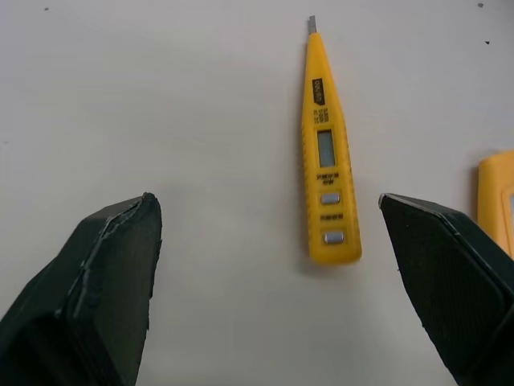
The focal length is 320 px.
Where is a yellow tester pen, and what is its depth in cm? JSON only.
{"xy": [334, 237], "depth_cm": 10.4}
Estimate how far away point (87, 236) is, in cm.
6.4
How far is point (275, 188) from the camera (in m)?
0.121
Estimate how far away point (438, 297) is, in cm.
7.1
